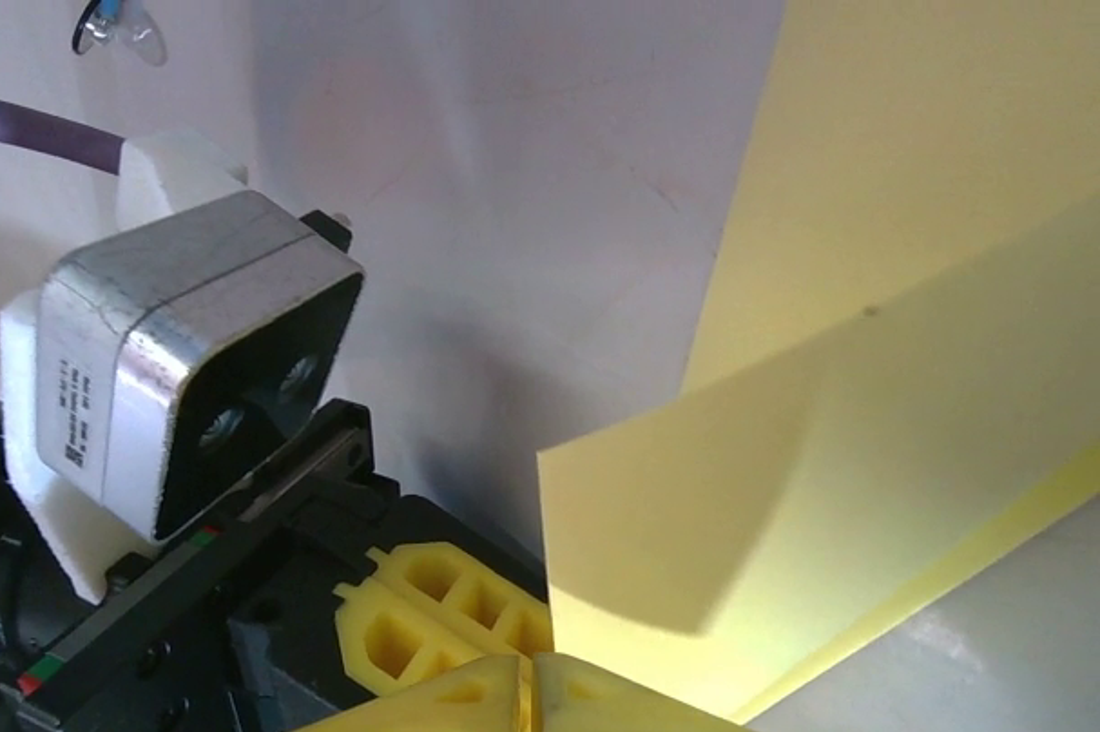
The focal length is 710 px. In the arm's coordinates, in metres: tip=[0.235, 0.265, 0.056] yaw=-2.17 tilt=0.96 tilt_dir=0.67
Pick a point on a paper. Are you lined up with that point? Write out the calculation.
Paper: pixel (740, 533)
Going straight down, the gripper lands at: (740, 600)
Gap right in the image ~ -0.001 m
Gap up in the image ~ 0.012 m
Image right, in the arm's axes = (cos(yaw), sin(yaw)) = (cos(-2.17), sin(-2.17)) = (-0.564, -0.826)
Image up, in the arm's axes = (-sin(yaw), cos(yaw)) = (0.826, -0.564)
Move = gap right * image right + gap up * image up = -0.001 * (-0.564, -0.826) + 0.012 * (0.826, -0.564) = (0.010, -0.006) m
Target = tip + move = (0.235, 0.265) + (0.010, -0.006) = (0.245, 0.259) m
Distance to move = sqrt(0.010**2 + (-0.006)**2) = 0.012 m
Lined up (within 0.02 m)? 0.012 < 0.02, so yes
